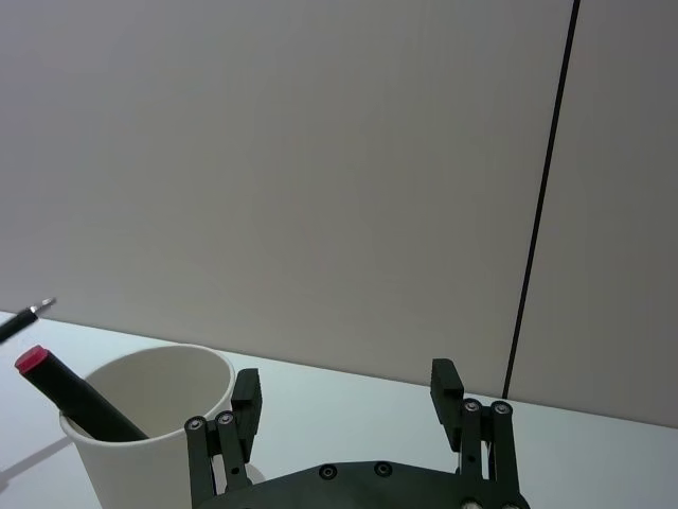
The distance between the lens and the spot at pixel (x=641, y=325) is 33.8 centimetres.
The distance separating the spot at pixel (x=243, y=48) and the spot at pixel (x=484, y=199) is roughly 23.4 centimetres.
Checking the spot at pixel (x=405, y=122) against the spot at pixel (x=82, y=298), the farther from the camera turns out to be the spot at pixel (x=82, y=298).
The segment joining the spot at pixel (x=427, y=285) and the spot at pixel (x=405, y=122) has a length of 14.3 centimetres.
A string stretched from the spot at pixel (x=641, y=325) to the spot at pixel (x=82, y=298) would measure 57.6 centimetres.
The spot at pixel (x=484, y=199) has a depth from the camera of 33.6 centimetres.
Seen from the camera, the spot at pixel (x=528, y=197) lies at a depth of 32.6 centimetres.
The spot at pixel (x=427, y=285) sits 37.6 centimetres from the camera.
